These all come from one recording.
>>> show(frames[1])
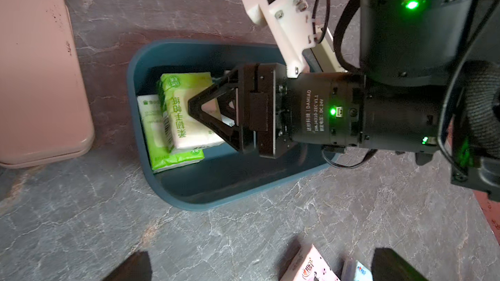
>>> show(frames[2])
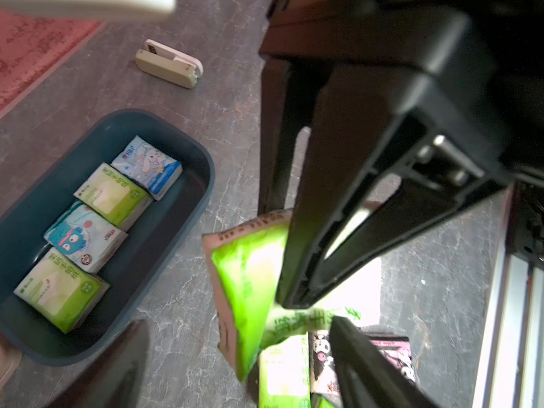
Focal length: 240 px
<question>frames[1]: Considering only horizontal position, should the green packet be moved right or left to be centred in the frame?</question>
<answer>right</answer>
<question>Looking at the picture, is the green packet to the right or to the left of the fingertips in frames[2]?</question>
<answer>left</answer>
